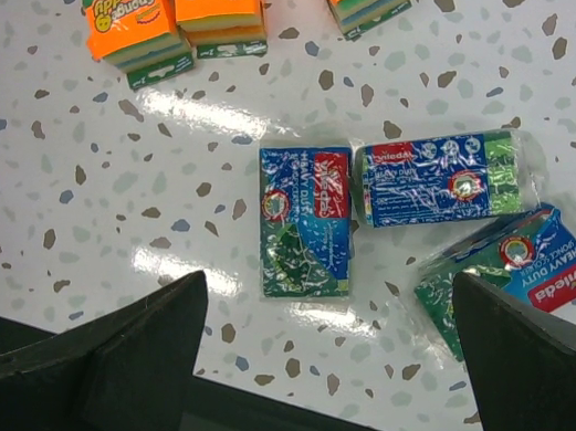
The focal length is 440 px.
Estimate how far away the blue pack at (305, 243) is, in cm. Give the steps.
True size ~ 11.9 cm
Edges: (305, 147), (305, 297)
Apparent size = 297 - 147 = 150 px
Distance = focal length * true size / apparent size = 440 * 11.9 / 150 = 34.9 cm
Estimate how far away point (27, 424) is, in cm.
6.2
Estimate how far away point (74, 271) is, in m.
0.427
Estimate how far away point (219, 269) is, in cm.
41.7
